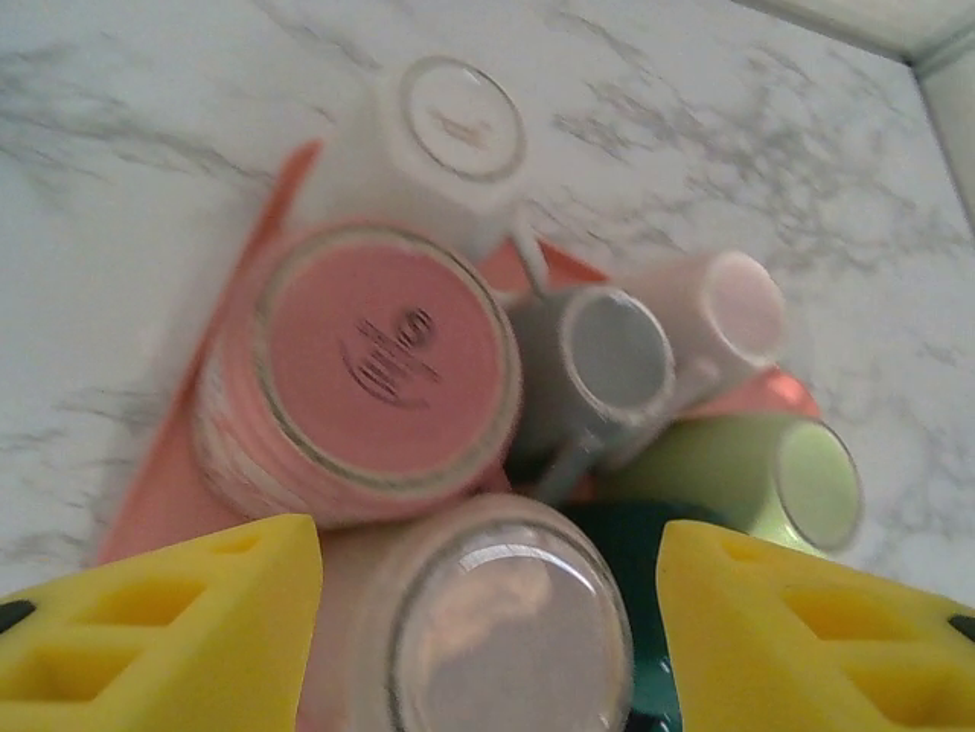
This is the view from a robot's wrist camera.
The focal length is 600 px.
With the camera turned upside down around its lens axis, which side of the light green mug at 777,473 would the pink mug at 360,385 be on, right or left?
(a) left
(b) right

b

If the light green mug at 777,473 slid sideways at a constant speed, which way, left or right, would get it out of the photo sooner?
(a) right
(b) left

a

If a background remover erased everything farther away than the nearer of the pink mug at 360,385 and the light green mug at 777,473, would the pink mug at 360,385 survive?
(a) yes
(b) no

a

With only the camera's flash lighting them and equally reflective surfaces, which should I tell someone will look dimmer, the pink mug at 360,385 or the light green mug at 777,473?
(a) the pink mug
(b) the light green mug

b

